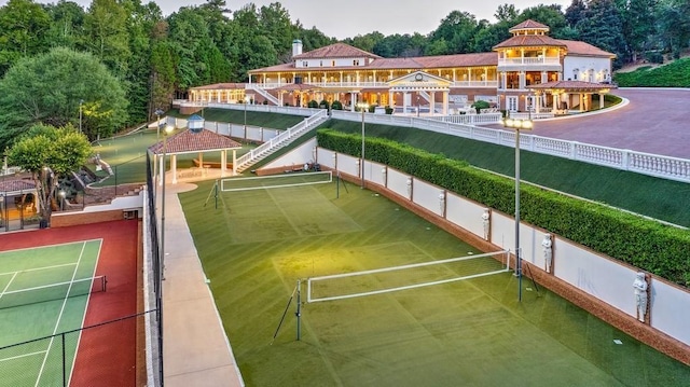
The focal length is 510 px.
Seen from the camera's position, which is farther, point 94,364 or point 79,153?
point 79,153

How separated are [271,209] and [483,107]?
27155 millimetres

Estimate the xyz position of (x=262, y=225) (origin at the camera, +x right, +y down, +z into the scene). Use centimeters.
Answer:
(-416, 163, 2550)

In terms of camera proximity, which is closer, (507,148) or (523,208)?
(523,208)

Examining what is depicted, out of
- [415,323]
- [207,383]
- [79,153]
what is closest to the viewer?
[207,383]

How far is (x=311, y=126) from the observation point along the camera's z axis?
46625mm

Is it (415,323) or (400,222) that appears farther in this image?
(400,222)

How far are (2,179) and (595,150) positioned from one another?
136ft

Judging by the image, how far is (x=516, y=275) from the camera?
17.7 m

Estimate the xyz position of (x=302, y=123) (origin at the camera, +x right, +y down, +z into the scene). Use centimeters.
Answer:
(-394, -648, 4678)

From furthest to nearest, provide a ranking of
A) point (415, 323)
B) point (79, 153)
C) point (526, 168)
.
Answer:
point (79, 153)
point (526, 168)
point (415, 323)

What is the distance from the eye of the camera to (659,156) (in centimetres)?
1798

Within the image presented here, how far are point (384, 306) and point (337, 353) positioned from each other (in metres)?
3.32

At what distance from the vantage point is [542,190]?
19.4 metres

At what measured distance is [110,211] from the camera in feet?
107

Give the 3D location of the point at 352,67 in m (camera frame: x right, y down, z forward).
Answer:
(1.00, -18.00, 72.12)

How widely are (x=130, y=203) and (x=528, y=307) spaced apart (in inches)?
1036

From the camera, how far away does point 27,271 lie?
23.2 meters

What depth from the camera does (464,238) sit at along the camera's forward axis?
22594 mm

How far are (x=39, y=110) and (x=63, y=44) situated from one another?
2722 cm

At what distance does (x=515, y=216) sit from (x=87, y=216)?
26445mm

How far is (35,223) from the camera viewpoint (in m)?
32.7

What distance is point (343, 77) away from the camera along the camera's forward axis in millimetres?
74312
